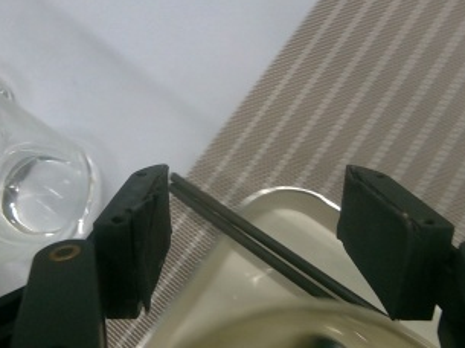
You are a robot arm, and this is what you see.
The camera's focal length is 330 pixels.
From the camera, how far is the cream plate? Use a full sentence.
In camera coordinates, the cream plate has a depth of 16.5 cm.

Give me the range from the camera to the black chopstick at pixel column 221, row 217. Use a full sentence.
In camera coordinates, the black chopstick at pixel column 221, row 217 has a depth of 15.1 cm.

